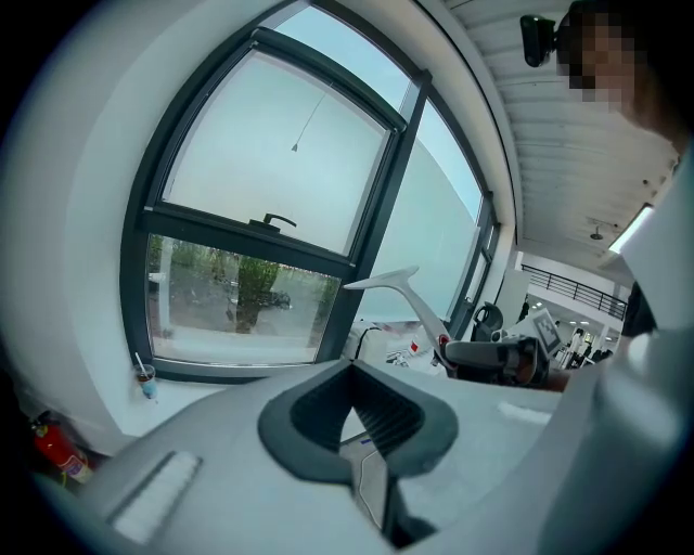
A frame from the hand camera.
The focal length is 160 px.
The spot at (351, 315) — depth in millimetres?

828 millimetres

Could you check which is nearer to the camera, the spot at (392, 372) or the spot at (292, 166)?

the spot at (392, 372)

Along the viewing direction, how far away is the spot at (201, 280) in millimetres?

511 millimetres

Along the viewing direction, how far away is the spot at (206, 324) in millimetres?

565 millimetres

